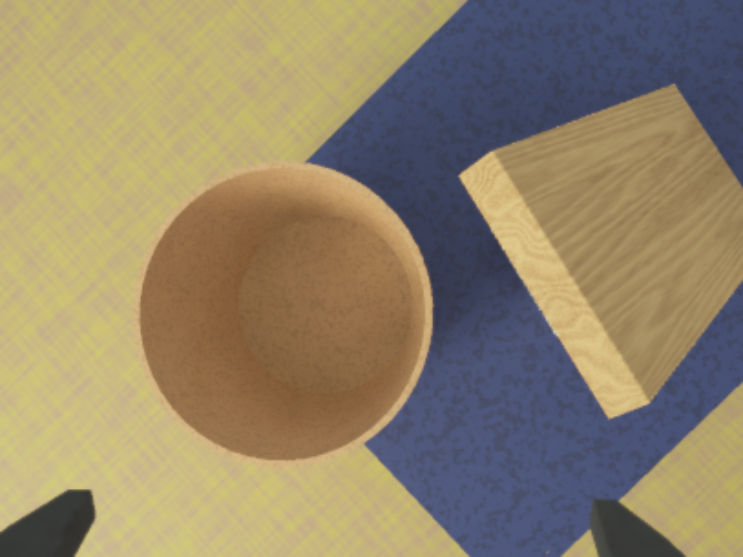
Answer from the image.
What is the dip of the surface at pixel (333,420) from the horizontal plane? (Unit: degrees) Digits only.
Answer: 81
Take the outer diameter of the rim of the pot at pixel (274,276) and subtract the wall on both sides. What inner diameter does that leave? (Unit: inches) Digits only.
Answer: 5.5
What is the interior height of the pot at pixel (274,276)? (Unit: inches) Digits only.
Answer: 4.3
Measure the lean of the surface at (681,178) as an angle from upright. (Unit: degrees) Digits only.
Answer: 35
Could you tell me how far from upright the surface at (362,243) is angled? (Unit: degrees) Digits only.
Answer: 90
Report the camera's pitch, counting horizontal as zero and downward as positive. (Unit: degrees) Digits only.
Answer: 82
